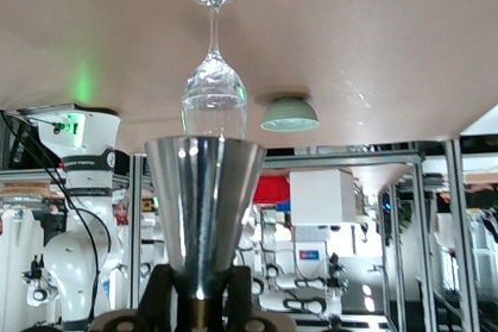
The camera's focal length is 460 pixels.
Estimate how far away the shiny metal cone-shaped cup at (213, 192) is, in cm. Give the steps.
Physical size ≈ 4.2 cm
Endpoints: (202, 137), (229, 266)
Apparent size = √((229 − 202)² + (266 − 137)²) = 132 px
Depth = focal length × physical size ÷ apparent size = 460 × 4.2 ÷ 132 = 14.6 cm
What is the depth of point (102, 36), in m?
0.694
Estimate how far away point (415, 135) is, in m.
1.567
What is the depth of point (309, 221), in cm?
249.0
